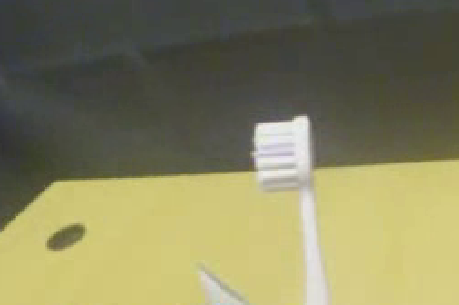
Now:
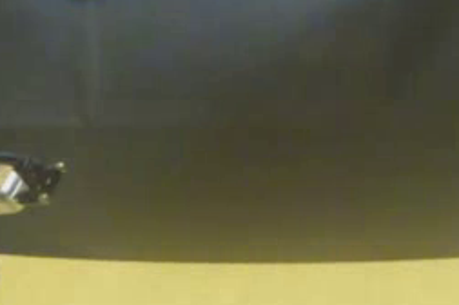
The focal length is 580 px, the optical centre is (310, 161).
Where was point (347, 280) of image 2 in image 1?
out of view
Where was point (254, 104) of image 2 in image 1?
out of view
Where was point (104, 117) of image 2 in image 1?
[348, 14]
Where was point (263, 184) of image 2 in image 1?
out of view
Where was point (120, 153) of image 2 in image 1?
[370, 51]
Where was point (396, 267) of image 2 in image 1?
out of view
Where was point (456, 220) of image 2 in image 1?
out of view
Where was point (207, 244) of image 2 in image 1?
out of view
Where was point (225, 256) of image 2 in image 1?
out of view
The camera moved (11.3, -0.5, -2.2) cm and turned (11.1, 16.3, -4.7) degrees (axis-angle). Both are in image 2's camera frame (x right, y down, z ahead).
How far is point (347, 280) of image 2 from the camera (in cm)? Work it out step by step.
Same point in image 1: out of view, so can't triangulate
Depth: about 60.0 cm
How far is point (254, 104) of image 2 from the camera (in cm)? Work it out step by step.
Same point in image 1: out of view, so can't triangulate
Depth: about 59.5 cm
